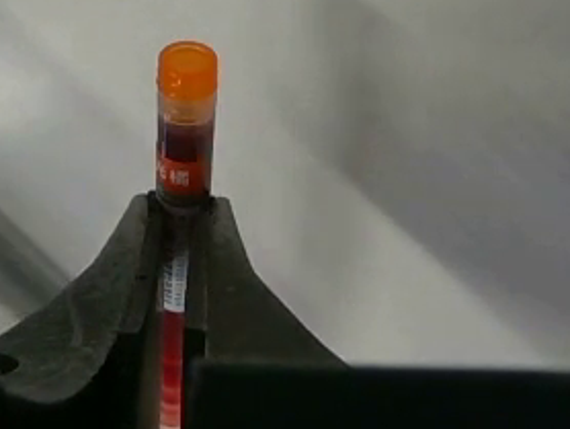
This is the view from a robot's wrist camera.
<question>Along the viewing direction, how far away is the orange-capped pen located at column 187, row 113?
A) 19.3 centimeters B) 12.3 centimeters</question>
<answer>B</answer>
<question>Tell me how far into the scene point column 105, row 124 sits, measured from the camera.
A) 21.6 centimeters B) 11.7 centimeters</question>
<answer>A</answer>
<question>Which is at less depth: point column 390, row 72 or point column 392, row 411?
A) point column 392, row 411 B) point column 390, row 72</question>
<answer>A</answer>
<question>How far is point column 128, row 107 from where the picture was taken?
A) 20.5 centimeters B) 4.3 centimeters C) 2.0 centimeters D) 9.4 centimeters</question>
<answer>A</answer>
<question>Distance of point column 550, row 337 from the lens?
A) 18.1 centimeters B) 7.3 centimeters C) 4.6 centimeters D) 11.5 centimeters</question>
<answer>A</answer>
